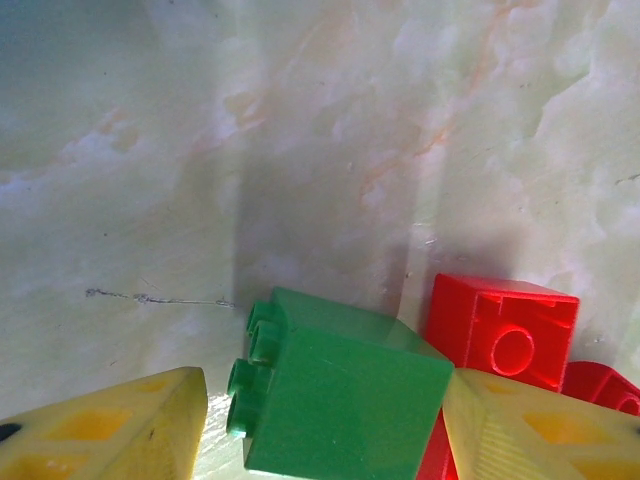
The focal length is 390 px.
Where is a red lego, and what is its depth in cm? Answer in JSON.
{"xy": [501, 327], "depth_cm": 10.0}
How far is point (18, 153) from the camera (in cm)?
8.9
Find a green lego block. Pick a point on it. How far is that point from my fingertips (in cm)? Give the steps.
Where the fingertips would meet: at (324, 362), depth ≈ 9.5 cm
Green lego block: at (338, 389), depth ≈ 8.0 cm
Ahead = object depth - fingertip depth = 8.0 - 9.5 = -1.5 cm
Right of the fingertips ≈ 0.3 cm
Down from the fingertips ≈ 0.1 cm
Distance = √(ahead² + right² + down²) = √((-1.5)² + 0.3² + 0.1²) = 1.5 cm
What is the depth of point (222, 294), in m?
0.104
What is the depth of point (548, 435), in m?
0.069
